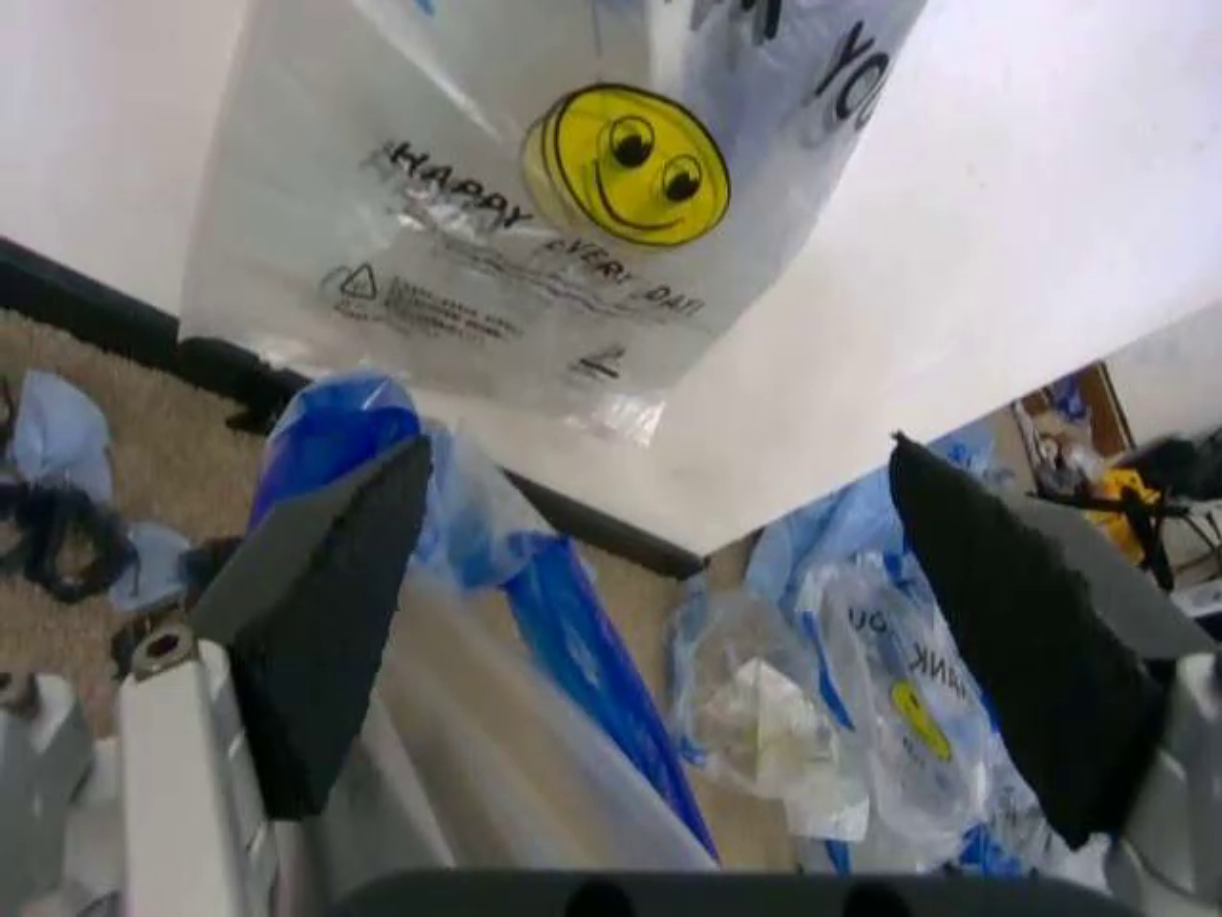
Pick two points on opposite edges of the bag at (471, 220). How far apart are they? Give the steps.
Real size ≈ 32.9 cm
Edge pixels: (199, 220), (812, 220)
Size in the image = 812 - 199 = 613 px
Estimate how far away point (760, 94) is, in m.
0.289
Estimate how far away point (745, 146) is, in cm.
30.9
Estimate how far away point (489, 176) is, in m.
0.288
